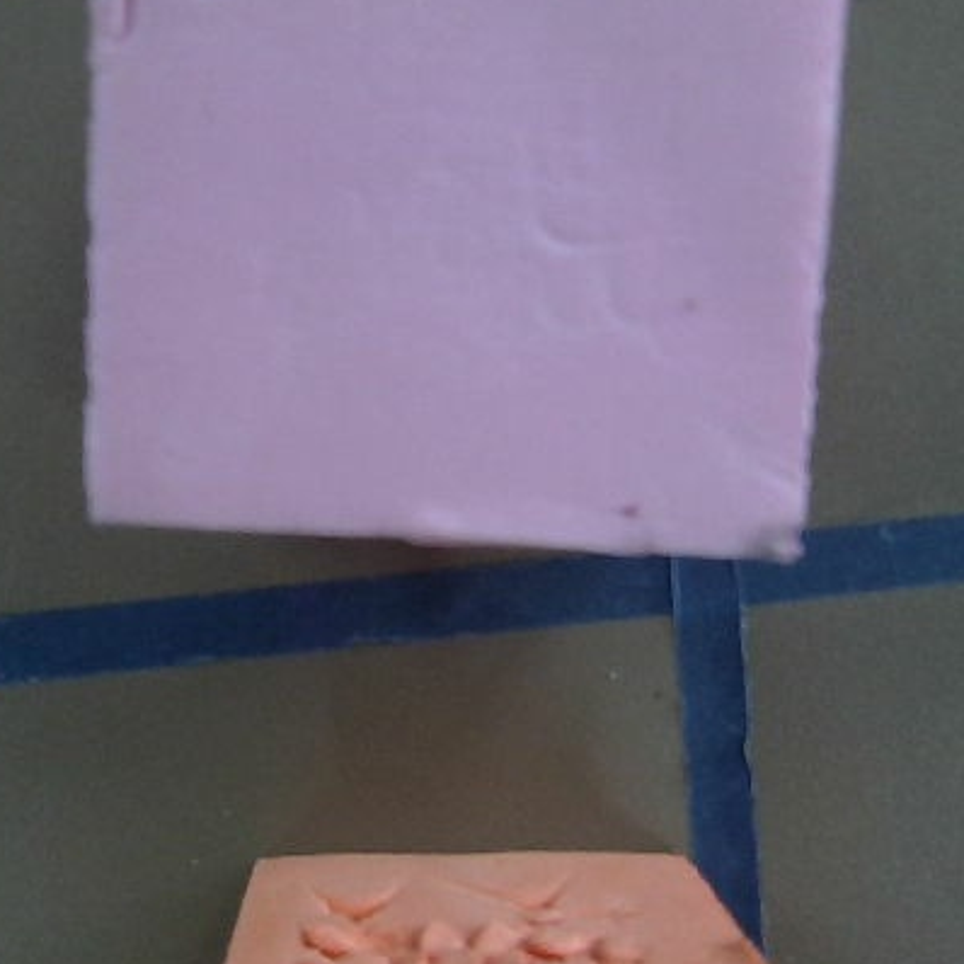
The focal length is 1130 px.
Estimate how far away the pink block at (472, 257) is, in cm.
9.5
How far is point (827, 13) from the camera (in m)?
0.094
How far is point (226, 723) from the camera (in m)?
0.158
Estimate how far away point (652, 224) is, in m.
0.095
